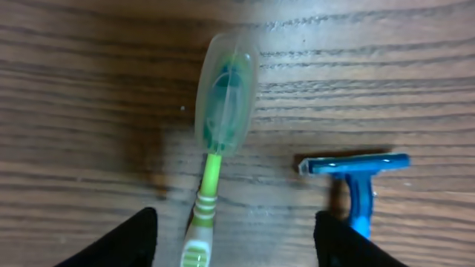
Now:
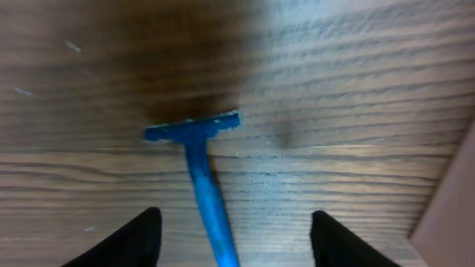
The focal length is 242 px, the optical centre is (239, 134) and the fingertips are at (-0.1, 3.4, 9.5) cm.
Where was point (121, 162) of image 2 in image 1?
[258, 193]
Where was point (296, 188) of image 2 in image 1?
[417, 231]
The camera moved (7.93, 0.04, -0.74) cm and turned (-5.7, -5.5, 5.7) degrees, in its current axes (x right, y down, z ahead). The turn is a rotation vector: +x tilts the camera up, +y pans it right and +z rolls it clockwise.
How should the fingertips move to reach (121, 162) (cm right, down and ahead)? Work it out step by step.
Match in image 1: (258, 193)
Lens distortion: small
With the camera's turn undone = (258, 193) rotated by (5.7, 5.5, -5.7) degrees = (286, 165)
Shift in x = 286 − 121 = 165 px
Pixels from centre = 286 − 239 = 47 px
Depth = (focal length × move right − pixels from centre × move ahead) ÷ shift = (242 × 7.93 − 47 × (-0.74)) ÷ 165 = (1919.06 − (-34.78)) ÷ 165 = 1953.84 ÷ 165 = 11.8 cm
Right of the camera = (x − centre x) × depth ÷ focal length = (121 − 239) × 11.8 ÷ 242 = -5.8 cm
Down from the camera = (y − centre y) × depth ÷ focal length = (162 − 134) × 11.8 ÷ 242 = 1.4 cm
From the fingertips = (right, down, depth) − fingertips = (-5.8, 1.4, 11.8) − (-0.1, 3.4, 9.5) = (-5.7, -2.0, 2.3) cm
If I closed now, would that point be between the fingertips? no
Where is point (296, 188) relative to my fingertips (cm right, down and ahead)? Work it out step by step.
Match in image 1: (417, 231)
Lens distortion: small
With the camera's turn undone = (417, 231) rotated by (5.7, 5.5, -5.7) degrees = (457, 191)
Shift in x = 457 − 296 = 161 px
Pixels from centre = 457 − 239 = 218 px
Depth = (focal length × move right − pixels from centre × move ahead) ÷ shift = (242 × 7.93 − 218 × (-0.74)) ÷ 161 = (1919.06 − (-161.32)) ÷ 161 = 2080.38 ÷ 161 = 12.9 cm
Right of the camera = (x − centre x) × depth ÷ focal length = (296 − 239) × 12.9 ÷ 242 = 3.0 cm
Down from the camera = (y − centre y) × depth ÷ focal length = (188 − 134) × 12.9 ÷ 242 = 2.9 cm
From the fingertips = (right, down, depth) − fingertips = (3.0, 2.9, 12.9) − (-0.1, 3.4, 9.5) = (3.1, -0.5, 3.4) cm
If I closed now, would that point be between the fingertips? no
